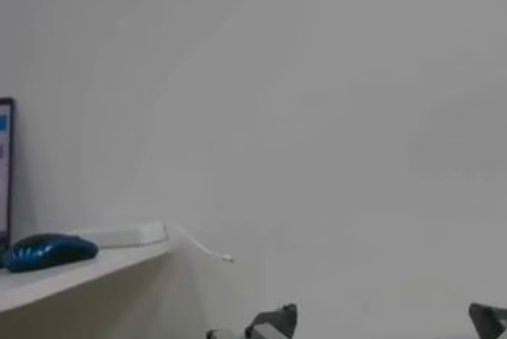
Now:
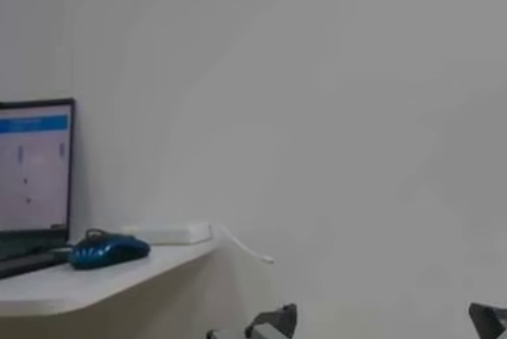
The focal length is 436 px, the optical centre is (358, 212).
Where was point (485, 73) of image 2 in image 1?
[441, 63]
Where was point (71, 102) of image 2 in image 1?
[10, 102]
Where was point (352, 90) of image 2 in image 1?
[309, 82]
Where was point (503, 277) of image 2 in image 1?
[468, 267]
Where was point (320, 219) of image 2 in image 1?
[281, 216]
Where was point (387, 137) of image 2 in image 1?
[346, 130]
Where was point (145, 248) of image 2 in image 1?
[91, 249]
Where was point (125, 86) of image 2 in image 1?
[70, 83]
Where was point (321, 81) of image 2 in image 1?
[277, 74]
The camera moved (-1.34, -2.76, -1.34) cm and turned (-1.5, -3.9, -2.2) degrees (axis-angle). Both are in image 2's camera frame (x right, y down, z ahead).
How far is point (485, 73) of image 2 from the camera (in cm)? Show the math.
Match in image 1: (441, 63)
Lens distortion: small
Without the rotation = (441, 63) rotated by (1.5, 3.9, 2.2) degrees = (479, 52)
Disparity in y = 52 − 73 = -21 px
Pixels from centre = 52 − 212 = -160 px
Depth = (focal length × move down − pixels from centre × move ahead) / disparity = (436 × (-2.76) − (-160) × (-1.34)) / (-21) = (-1203.36 − 214.4) / (-21) = -1417.76 / (-21) = 67.5 cm
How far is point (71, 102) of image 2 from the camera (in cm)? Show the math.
Match in image 1: (10, 102)
Lens distortion: small
Without the rotation = (10, 102) rotated by (1.5, 3.9, 2.2) degrees = (58, 83)
Disparity in y = 83 − 102 = -19 px
Pixels from centre = 83 − 212 = -129 px
Depth = (focal length × move down − pixels from centre × move ahead) / disparity = (436 × (-2.76) − (-129) × (-1.34)) / (-19) = (-1203.36 − 172.86) / (-19) = -1376.22 / (-19) = 72.4 cm
